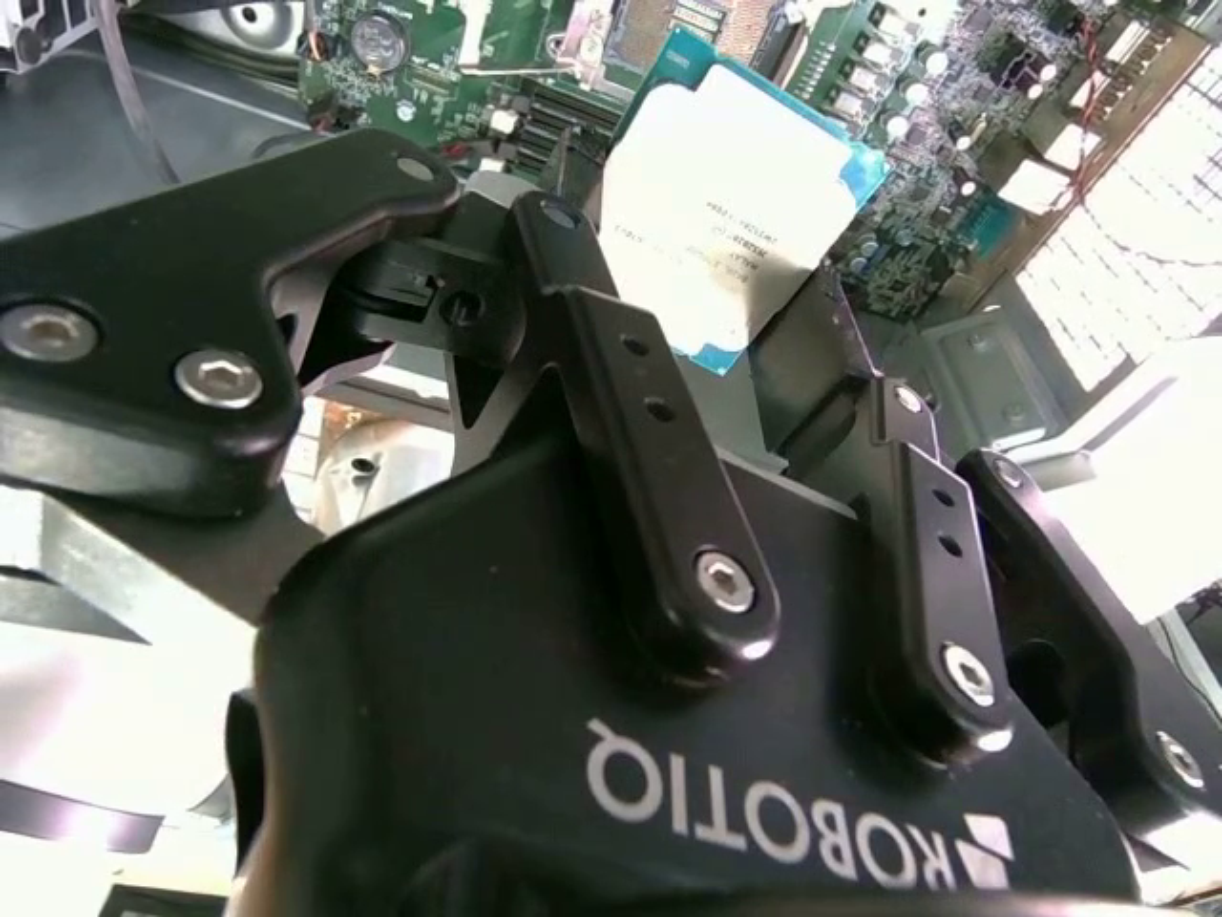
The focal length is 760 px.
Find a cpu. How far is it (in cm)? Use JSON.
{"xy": [736, 191], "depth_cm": 14.0}
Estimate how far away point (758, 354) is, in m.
0.145
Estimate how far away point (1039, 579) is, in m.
0.099
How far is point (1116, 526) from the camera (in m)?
0.282
